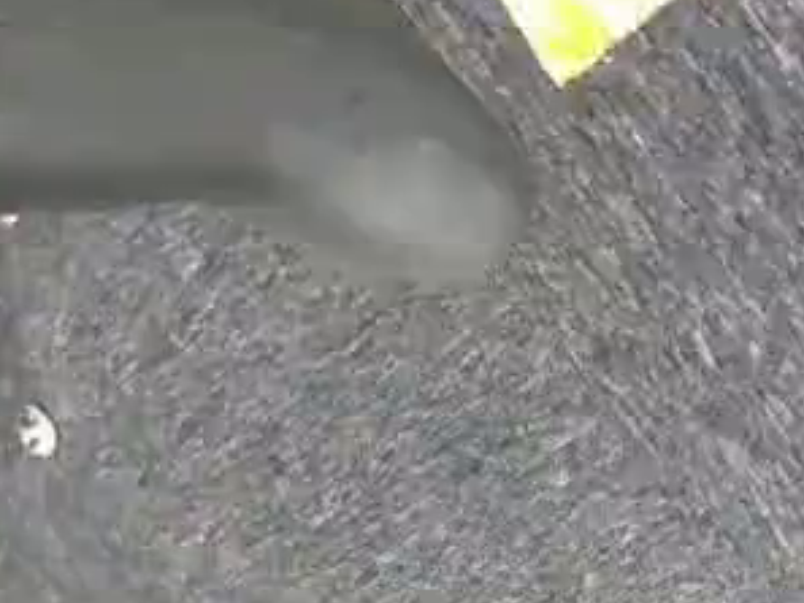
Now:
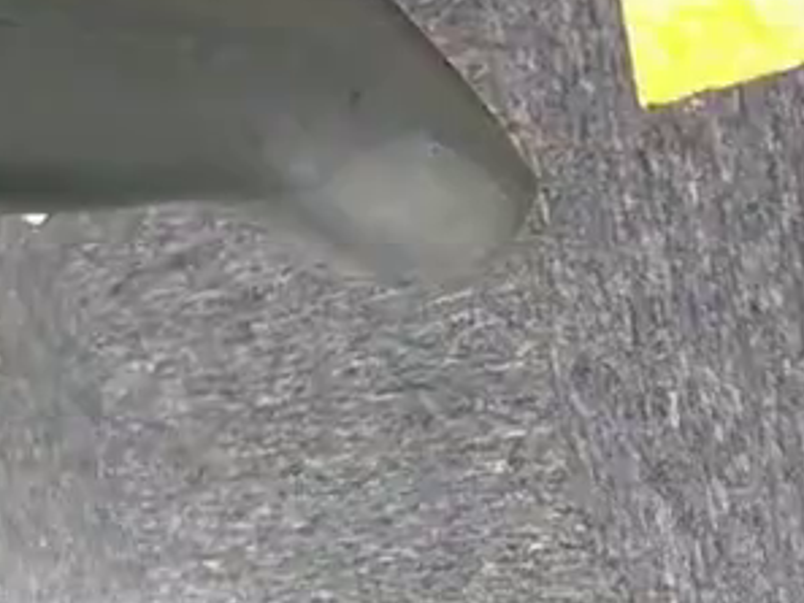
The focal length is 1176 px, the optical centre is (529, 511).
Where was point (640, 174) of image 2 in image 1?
[584, 148]
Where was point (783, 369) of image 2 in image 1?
[790, 262]
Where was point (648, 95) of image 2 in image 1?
[561, 76]
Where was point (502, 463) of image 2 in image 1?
[563, 475]
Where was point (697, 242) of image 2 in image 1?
[661, 184]
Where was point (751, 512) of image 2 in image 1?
out of view
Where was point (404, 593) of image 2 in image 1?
out of view
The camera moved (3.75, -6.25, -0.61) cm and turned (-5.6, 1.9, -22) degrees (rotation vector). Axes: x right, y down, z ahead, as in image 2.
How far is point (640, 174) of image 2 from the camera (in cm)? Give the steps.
Match in image 1: (584, 148)
Lens distortion: small
With the camera's turn undone = (584, 148) rotated by (5.6, -1.9, 22) degrees = (705, 64)
Disparity in y = 64 − 174 = -110 px
Pixels from centre = 64 − 511 = -447 px
Depth = (focal length × move down − pixels from centre × move ahead) / disparity = (1176 × (-6.25) − (-447) × (-0.61)) / (-110) = (-7350 − 272.67) / (-110) = -7622.67 / (-110) = 69.3 cm
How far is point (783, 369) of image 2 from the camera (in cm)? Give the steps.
Match in image 1: (790, 262)
Lens distortion: small
With the camera's turn undone = (790, 262) rotated by (5.6, -1.9, 22) degrees = (852, 256)
Disparity in y = 256 − 369 = -113 px
Pixels from centre = 256 − 511 = -255 px
Depth = (focal length × move down − pixels from centre × move ahead) / disparity = (1176 × (-6.25) − (-255) × (-0.61)) / (-113) = (-7350 − 155.55) / (-113) = -7505.55 / (-113) = 66.4 cm
